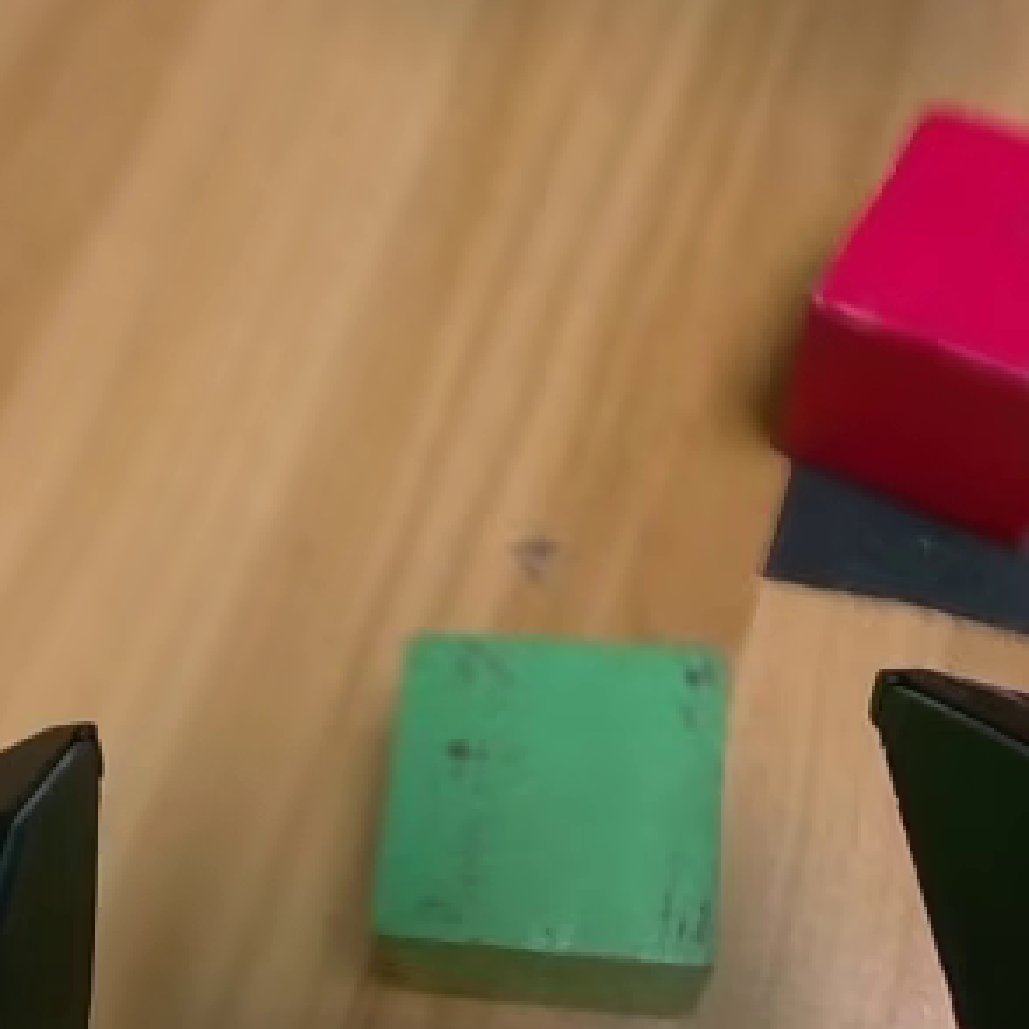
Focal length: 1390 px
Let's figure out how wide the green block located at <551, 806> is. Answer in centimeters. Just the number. 4.0
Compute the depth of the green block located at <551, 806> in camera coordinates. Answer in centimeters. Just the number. 17.1
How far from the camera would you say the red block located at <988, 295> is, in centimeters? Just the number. 19.0
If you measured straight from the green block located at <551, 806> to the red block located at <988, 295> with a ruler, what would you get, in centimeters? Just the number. 9.6
